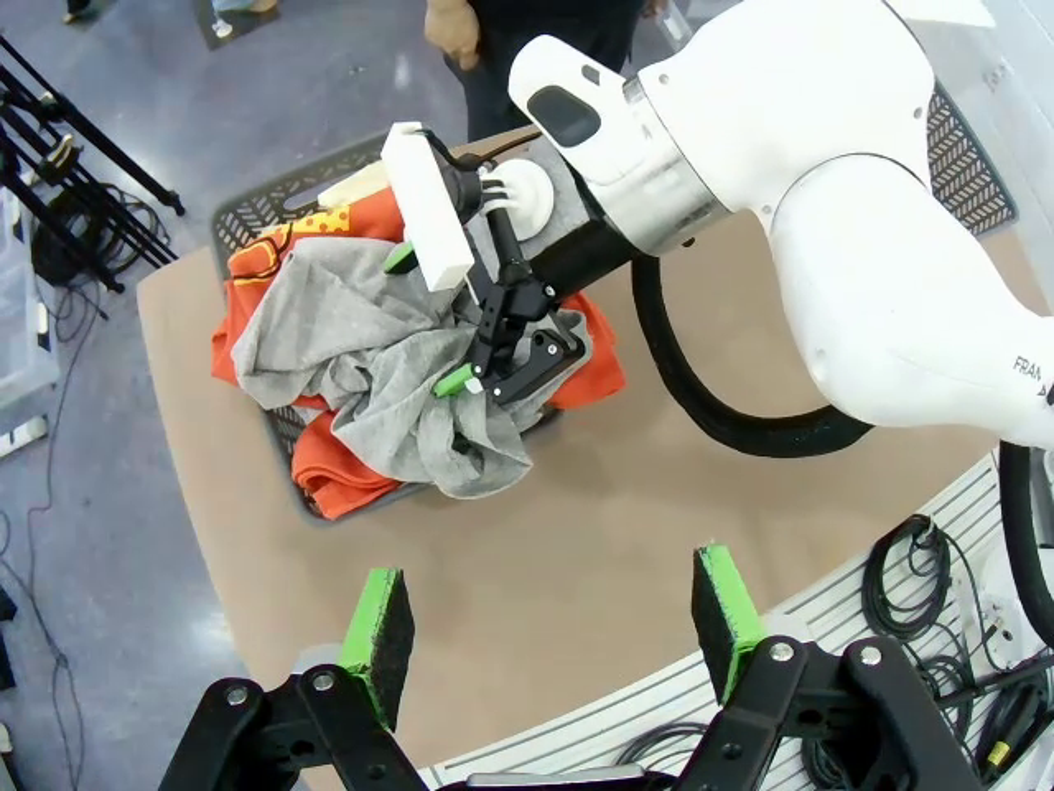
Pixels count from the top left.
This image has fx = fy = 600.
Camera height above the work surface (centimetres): 56.8
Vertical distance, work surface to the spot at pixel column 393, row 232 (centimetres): 16.4
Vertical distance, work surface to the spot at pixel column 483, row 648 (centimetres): 0.0
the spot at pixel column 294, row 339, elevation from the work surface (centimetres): 18.2
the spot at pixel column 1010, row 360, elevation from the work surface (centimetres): 40.3
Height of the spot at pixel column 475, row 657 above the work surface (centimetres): 0.0
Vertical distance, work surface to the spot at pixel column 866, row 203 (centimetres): 38.8
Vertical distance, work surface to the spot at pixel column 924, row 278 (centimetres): 39.9
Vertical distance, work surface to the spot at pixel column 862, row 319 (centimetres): 38.3
